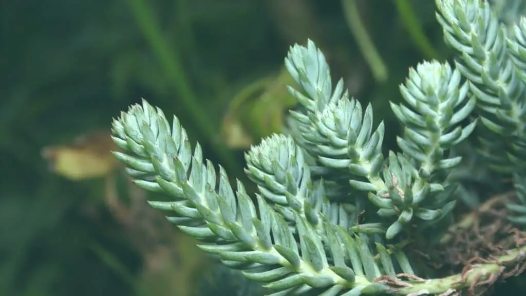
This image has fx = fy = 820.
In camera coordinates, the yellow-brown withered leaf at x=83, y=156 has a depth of 23.7 centimetres.
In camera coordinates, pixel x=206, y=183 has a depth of 13.9 centimetres.
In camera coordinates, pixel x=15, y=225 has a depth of 25.5 centimetres.
